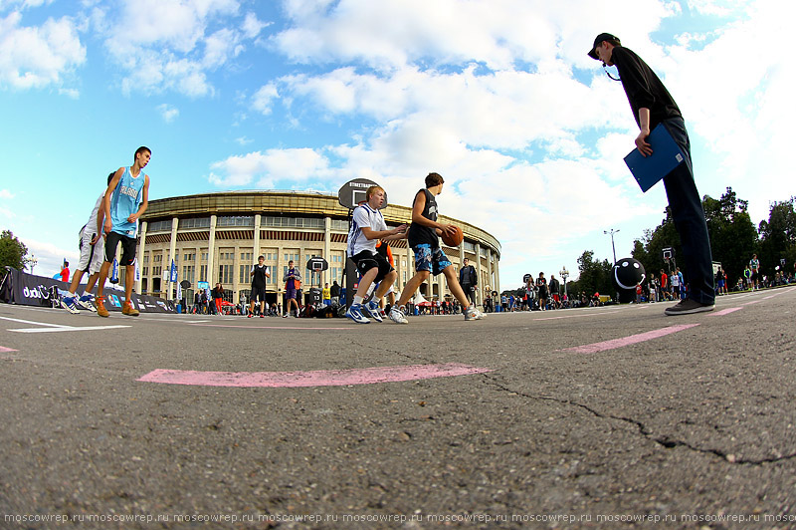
**Question:** what length is the black pants at (x=690, y=219)
Tell me briefly.
**Answer:** close to 3.2 feet

**Question:** How long do you think the referee in black at (x=679, y=178) is? Tell me briefly.
**Answer:** Somewhere around 5.0 feet.

**Question:** how long the sneaker at (x=689, y=308) in real life
Tell me briefly.
**Answer:** About 0.9 feet.

